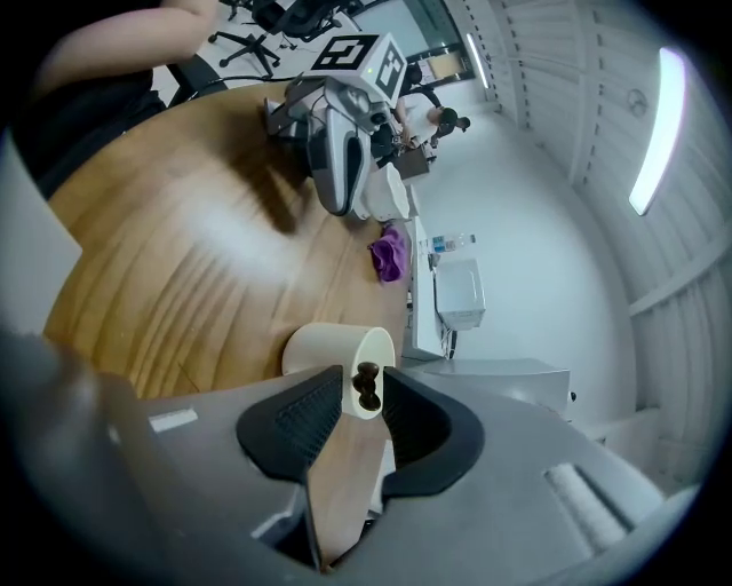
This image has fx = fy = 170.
front-most of the spot at pixel (390, 133), the spoon @ (367, 387): the spoon @ (367, 387)
the spot at pixel (476, 192) range from camera: 68.9in
distance camera to the spot at pixel (301, 135): 6.0in
the spoon @ (367, 387)–the spot at pixel (248, 262) distance: 5.8in
